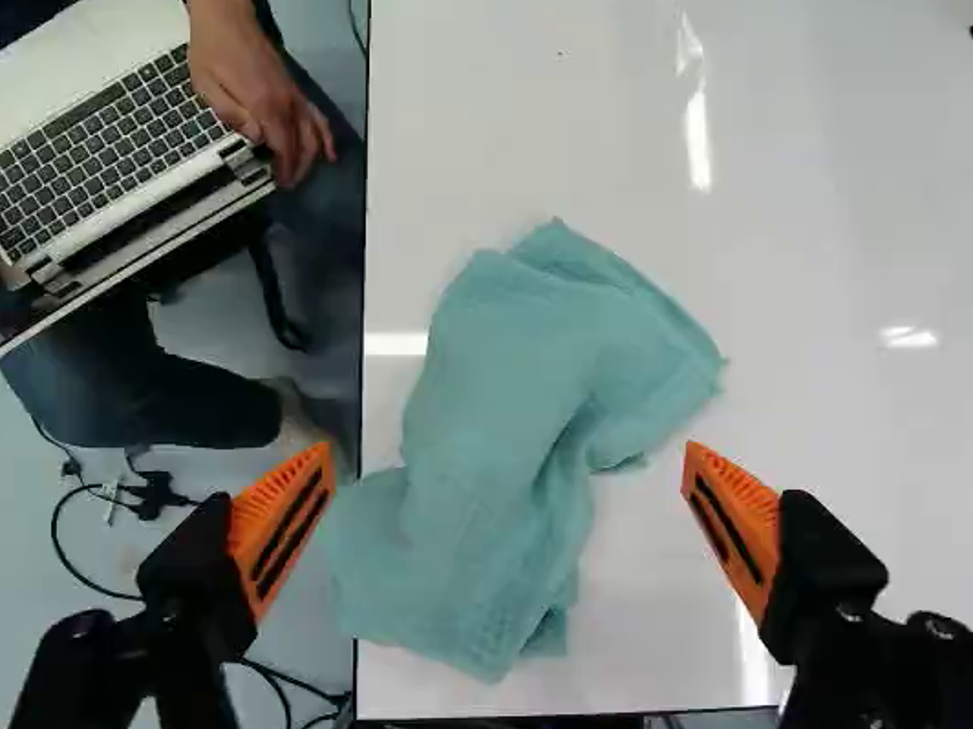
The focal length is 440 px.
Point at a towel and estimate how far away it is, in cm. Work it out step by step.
Location: (562, 368)
Edges: (400, 644), (626, 264)
Size in the image = sqrt((626 - 400)**2 + (644 - 264)**2) = 442 px
Actual size ~ 24.1 cm
Distance = focal length * actual size / size in the image = 440 * 24.1 / 442 = 24.0 cm
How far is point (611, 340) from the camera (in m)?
0.23
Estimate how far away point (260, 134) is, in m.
0.39
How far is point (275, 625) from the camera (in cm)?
94.1
